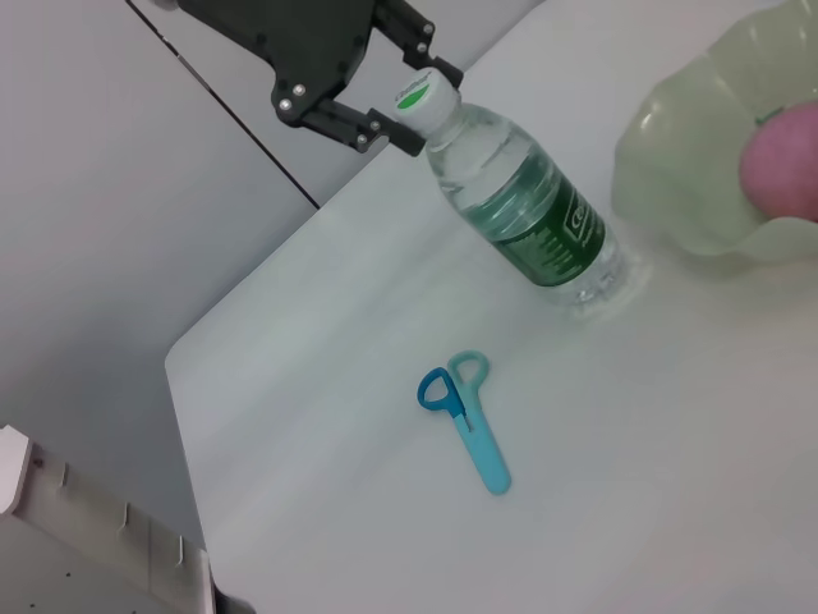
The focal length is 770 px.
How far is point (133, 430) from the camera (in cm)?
87.9
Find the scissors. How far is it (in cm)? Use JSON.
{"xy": [462, 402], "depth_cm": 48.8}
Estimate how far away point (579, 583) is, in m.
0.363
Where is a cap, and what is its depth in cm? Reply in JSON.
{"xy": [427, 101], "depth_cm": 38.8}
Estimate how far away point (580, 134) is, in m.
0.631
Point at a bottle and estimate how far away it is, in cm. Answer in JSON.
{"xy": [495, 173], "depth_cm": 40.2}
